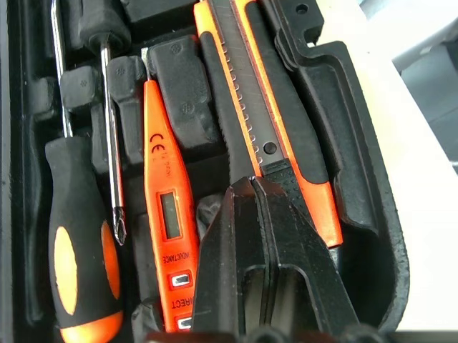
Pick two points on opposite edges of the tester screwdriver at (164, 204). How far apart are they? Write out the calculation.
Physical size: about 1.7 cm
Edge pixels: (147, 207), (193, 201)
Size in the image = sqrt((193 - 147)^2 + (207 - 201)^2) = 46 px
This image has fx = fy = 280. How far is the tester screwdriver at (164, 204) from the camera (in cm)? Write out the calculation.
Depth = focal length * physical size / size in the image = 280 * 1.7 / 46 = 10.3 cm
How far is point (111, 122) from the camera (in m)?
0.119
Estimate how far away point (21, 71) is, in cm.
13.0
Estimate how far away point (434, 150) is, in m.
0.116
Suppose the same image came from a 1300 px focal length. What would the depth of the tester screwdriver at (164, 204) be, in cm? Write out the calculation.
Depth = focal length * physical size / size in the image = 1300 * 1.7 / 46 = 48.0 cm
